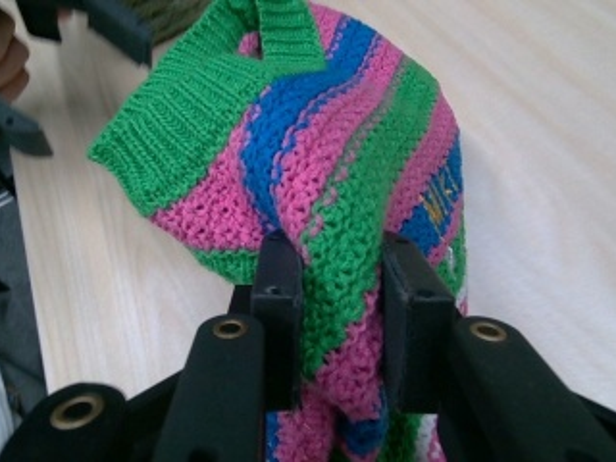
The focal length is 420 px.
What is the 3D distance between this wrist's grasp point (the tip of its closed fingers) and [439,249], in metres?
0.04

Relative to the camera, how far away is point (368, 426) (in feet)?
0.30

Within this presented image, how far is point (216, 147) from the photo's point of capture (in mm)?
110

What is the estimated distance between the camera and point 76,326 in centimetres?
21.7

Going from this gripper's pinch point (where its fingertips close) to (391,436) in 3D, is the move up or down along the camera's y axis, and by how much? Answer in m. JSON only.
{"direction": "down", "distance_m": 0.040}

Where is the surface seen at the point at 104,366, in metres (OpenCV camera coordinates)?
(-0.101, 0.068, 0.203)

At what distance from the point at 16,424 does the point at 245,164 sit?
0.29 m

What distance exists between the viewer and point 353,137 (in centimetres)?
10.2

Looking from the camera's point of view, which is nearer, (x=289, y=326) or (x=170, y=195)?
(x=289, y=326)

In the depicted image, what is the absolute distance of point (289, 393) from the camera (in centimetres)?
7.4

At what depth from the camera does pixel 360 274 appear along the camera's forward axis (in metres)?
0.09

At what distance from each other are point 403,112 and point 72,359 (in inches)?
7.76

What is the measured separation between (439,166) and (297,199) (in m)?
0.08

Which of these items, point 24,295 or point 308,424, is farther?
point 24,295

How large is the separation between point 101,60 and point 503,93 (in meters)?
0.29

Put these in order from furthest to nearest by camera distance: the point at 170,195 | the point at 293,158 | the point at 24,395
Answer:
the point at 24,395
the point at 170,195
the point at 293,158

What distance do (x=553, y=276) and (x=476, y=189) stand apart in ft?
0.17

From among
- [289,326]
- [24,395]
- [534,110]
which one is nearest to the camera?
[289,326]

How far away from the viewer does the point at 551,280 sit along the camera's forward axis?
18.2 cm

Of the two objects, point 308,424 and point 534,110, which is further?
point 534,110

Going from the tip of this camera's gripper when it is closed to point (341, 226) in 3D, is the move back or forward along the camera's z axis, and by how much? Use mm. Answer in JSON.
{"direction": "back", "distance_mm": 25}

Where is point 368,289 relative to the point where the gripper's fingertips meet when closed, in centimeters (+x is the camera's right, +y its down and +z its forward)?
(0.8, 0.6, -2.6)

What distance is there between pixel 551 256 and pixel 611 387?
0.06 meters

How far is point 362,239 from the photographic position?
8.9 centimetres

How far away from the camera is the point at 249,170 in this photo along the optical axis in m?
0.10

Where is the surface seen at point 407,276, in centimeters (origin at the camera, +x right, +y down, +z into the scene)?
(1.8, 0.8, 7.9)

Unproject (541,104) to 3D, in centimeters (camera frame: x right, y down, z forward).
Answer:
(12.2, -6.6, 22.3)
